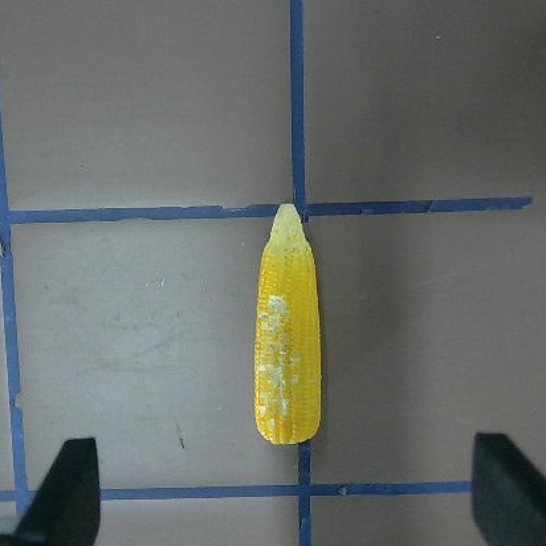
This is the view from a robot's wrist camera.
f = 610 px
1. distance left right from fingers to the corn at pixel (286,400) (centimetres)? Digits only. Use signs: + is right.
2.9
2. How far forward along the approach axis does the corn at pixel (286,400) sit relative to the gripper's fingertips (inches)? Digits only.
12.0
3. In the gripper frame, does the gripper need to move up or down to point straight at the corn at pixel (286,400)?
down
